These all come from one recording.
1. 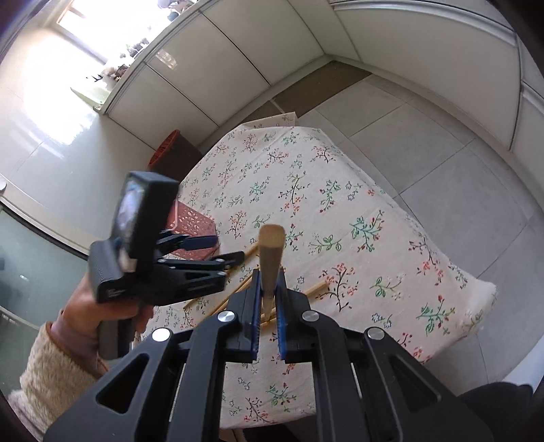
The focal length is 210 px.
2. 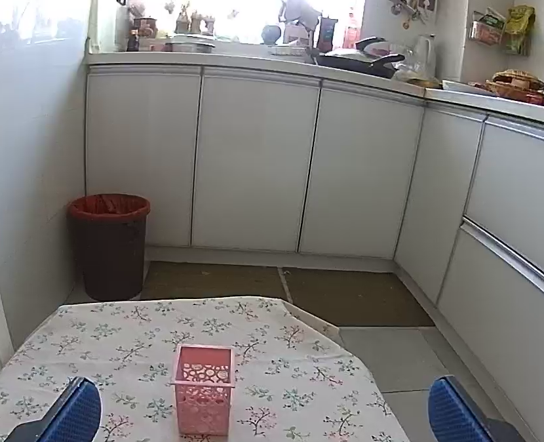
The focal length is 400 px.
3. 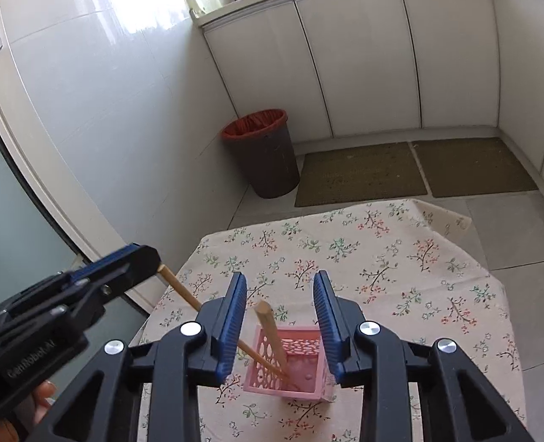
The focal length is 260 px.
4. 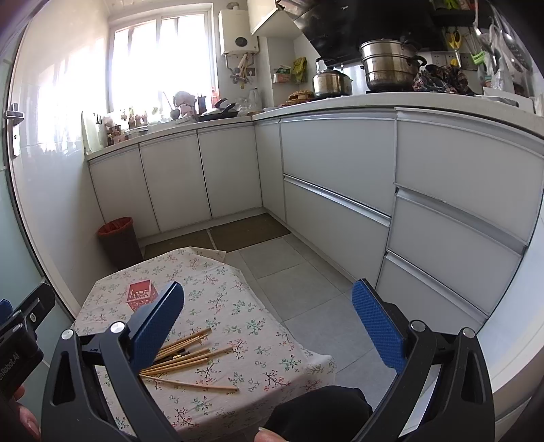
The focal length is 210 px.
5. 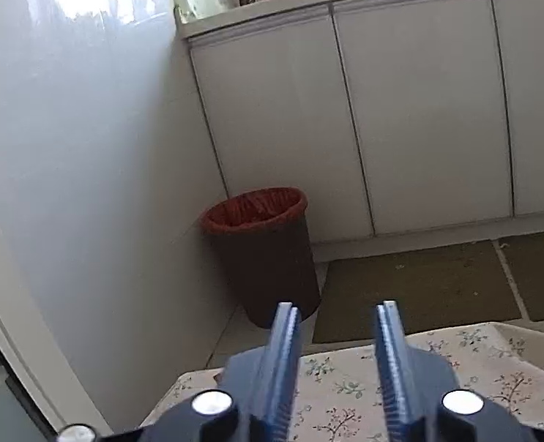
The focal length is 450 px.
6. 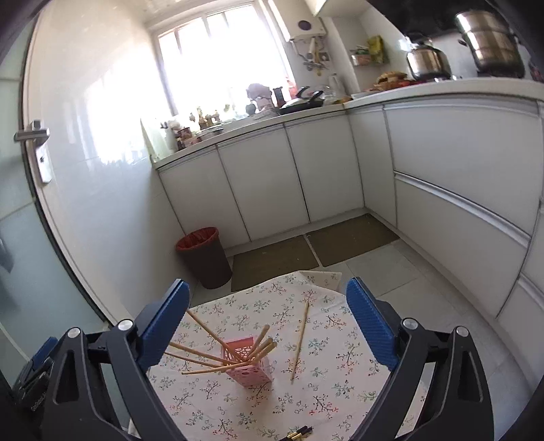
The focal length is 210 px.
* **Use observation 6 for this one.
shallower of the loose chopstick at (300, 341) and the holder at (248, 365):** the holder
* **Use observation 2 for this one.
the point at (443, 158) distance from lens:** 125.6 cm
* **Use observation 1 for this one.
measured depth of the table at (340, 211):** 26.5 cm
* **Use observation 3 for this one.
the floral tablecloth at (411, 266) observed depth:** 35.5 cm
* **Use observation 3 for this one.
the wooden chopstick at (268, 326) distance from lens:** 17.1 cm
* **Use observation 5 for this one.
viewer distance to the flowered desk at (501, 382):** 44.7 cm
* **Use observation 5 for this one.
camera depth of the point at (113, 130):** 83.7 cm
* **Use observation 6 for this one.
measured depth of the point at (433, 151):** 52.8 cm
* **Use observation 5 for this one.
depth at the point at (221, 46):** 112.5 cm
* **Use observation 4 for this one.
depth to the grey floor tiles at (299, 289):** 90.9 cm
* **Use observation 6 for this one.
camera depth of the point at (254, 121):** 151.4 cm
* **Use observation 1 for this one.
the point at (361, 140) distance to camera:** 61.3 cm
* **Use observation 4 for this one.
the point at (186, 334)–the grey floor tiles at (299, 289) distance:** 58.5 cm
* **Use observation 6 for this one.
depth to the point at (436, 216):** 62.3 cm
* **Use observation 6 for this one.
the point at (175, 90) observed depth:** 145.8 cm
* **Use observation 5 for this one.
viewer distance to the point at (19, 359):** 43.0 cm
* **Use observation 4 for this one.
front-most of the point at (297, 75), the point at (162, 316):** the point at (162, 316)
